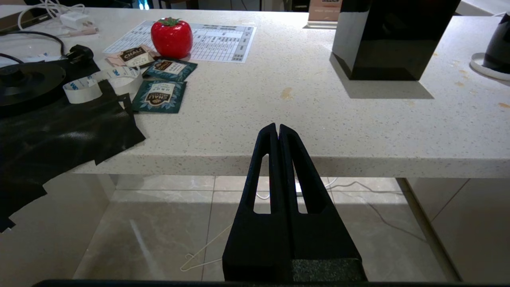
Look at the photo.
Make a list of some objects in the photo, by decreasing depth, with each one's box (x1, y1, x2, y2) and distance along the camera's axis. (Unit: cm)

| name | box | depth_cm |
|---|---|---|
| white power adapter | [60, 12, 94, 30] | 63.2 |
| white printed paper sheet | [103, 21, 256, 63] | 59.6 |
| white tape roll | [470, 53, 510, 81] | 53.0 |
| red tomato | [151, 18, 193, 59] | 48.9 |
| green tea bag packet | [144, 59, 198, 82] | 47.3 |
| black box | [332, 0, 461, 81] | 42.5 |
| green tea bag packet | [132, 81, 186, 113] | 40.9 |
| white tape roll | [63, 67, 143, 104] | 39.2 |
| black plastic sheet | [0, 61, 145, 232] | 33.1 |

